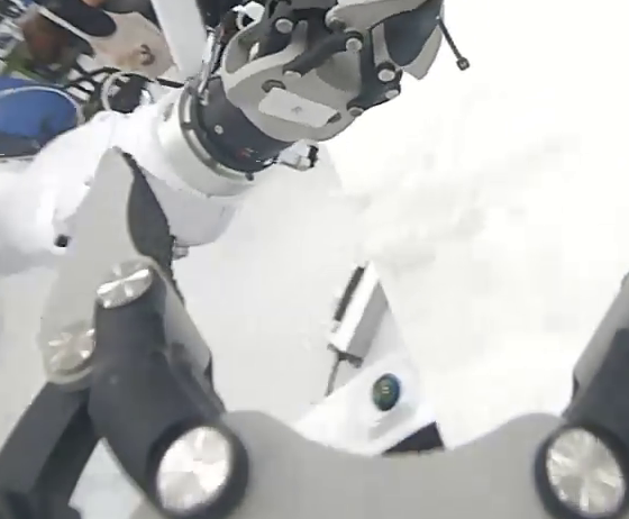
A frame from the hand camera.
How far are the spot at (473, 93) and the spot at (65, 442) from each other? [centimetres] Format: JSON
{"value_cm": 37.9}

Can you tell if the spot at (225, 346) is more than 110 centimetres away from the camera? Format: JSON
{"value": true}

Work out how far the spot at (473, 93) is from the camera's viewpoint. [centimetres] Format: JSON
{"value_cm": 38.8}

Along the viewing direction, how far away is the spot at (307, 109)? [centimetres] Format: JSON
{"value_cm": 26.0}

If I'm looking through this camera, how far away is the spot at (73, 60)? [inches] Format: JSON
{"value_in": 108.8}

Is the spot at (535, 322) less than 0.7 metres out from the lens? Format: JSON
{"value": true}

